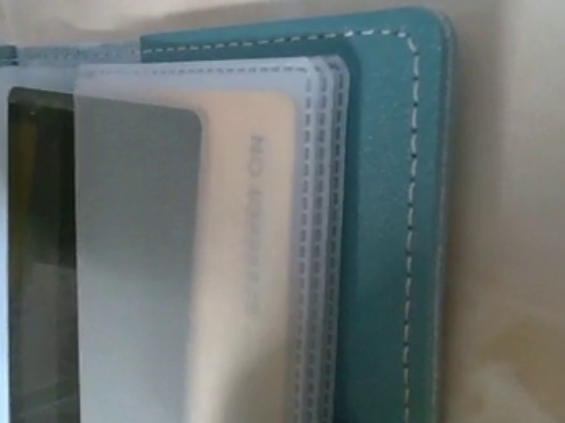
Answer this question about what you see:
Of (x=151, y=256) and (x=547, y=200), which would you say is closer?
(x=547, y=200)

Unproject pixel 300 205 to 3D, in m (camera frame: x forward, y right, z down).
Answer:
(0.085, 0.002, -0.001)

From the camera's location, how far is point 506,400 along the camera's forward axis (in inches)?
3.19

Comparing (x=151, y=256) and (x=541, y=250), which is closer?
(x=541, y=250)

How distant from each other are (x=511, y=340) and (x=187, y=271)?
0.047 m

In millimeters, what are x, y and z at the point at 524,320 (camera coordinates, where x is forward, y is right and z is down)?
(79, 29, 13)

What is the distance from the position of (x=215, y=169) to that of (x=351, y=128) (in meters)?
0.021

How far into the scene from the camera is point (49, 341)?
0.126 m

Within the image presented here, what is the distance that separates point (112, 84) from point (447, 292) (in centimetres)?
6.4

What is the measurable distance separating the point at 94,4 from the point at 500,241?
3.61 inches

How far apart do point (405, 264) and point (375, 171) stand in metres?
0.013

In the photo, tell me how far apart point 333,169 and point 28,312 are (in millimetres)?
79

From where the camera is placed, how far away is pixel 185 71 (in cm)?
9.7

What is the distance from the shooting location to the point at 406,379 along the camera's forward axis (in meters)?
0.086

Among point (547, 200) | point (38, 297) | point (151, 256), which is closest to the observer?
point (547, 200)

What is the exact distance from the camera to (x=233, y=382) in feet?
0.311

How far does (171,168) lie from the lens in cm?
9.9

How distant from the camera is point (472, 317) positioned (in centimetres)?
8.3

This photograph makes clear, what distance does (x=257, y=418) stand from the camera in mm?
93

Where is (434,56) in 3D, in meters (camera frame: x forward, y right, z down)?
(0.079, 0.018, -0.019)

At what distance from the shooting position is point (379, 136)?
83 mm

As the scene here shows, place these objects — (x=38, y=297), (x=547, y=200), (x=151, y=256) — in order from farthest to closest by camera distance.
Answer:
(x=38, y=297) > (x=151, y=256) > (x=547, y=200)

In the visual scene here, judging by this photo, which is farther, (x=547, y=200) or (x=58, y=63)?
(x=58, y=63)
